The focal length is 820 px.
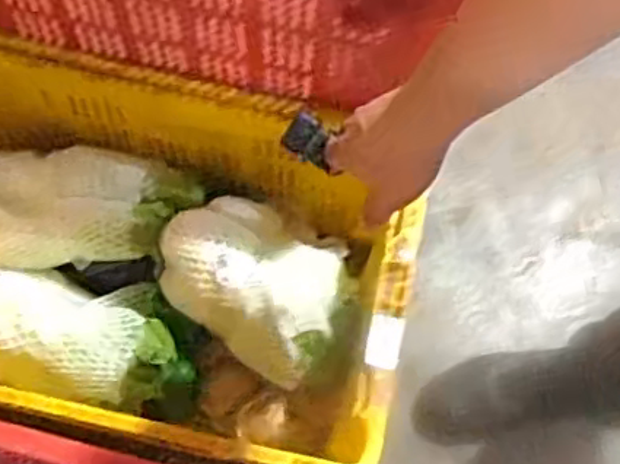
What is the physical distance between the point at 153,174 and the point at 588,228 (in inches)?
25.25

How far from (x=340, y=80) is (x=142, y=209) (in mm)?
308

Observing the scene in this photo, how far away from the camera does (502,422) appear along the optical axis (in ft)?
3.75

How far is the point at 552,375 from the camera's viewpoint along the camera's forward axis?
1143 millimetres

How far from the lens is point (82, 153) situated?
1.06 m

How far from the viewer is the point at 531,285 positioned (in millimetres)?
1184

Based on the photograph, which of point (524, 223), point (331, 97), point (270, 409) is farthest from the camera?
point (524, 223)

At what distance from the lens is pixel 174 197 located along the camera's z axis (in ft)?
3.42

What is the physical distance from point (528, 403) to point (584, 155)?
0.40 meters

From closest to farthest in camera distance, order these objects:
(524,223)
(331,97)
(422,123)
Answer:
(422,123) < (331,97) < (524,223)

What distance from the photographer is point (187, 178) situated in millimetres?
1059

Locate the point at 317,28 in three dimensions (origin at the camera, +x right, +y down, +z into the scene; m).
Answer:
(0.007, -0.202, 0.833)

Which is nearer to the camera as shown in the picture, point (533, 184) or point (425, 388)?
point (425, 388)

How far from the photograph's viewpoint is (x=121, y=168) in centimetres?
105.4

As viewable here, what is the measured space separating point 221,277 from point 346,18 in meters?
0.32

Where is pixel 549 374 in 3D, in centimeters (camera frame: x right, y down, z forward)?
(33.5, 19.9, 114.1)

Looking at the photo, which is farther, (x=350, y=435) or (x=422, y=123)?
(x=350, y=435)

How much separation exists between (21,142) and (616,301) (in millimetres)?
845

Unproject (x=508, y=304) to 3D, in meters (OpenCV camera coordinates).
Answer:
(0.284, 0.104, 1.173)

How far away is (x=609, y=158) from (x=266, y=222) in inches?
22.61

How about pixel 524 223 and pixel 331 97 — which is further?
pixel 524 223

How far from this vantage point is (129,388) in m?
0.97

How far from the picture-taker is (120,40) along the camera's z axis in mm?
953
